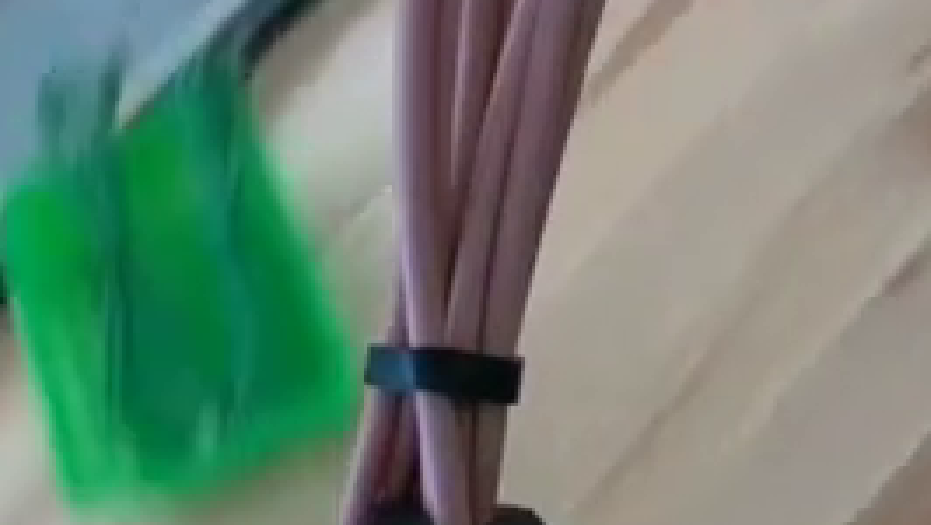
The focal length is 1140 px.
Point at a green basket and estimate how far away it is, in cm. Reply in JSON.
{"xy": [190, 362], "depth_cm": 44.2}
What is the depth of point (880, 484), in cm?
37.9
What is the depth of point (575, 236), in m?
0.448
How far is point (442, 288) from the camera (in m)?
0.099
